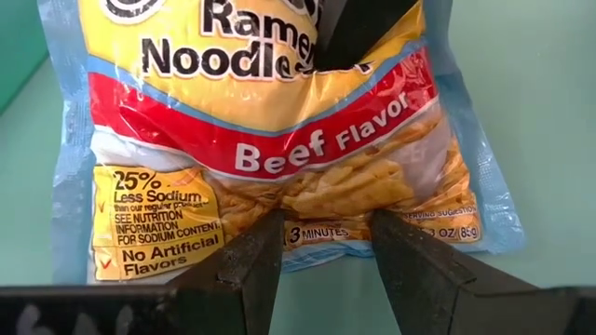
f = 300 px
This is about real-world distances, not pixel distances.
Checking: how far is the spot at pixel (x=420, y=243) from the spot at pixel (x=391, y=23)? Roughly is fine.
2 in
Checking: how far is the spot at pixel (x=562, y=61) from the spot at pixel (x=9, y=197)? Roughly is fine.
9 in
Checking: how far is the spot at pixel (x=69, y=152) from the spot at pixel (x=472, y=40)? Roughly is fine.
7 in
